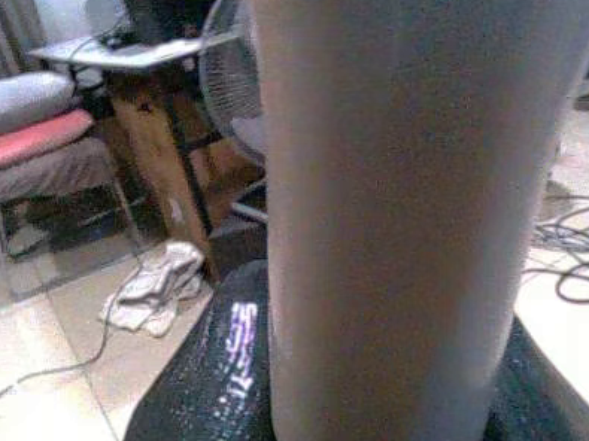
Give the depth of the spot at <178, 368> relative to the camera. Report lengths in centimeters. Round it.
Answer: 8 cm.
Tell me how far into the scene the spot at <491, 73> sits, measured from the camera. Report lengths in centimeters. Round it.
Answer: 6 cm.
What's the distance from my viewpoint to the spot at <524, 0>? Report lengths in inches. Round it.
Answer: 2 in.
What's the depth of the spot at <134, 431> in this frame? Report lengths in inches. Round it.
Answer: 3 in.
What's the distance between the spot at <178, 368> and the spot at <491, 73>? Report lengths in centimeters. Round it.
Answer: 5 cm.
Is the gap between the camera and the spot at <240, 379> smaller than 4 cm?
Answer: No.
